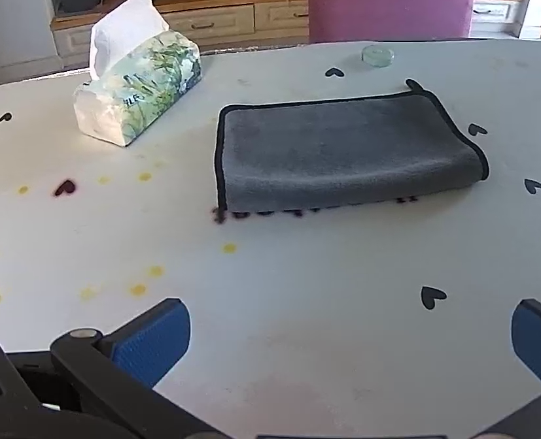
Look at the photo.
What distance is point (283, 193) from the camera at? Measure in cm.
49.0
Could you estimate how far point (352, 105) is from the camera? Measure in cm.
60.7
Work out how far point (105, 82) is from the camera's viewpoint. Measure in cm.
54.3
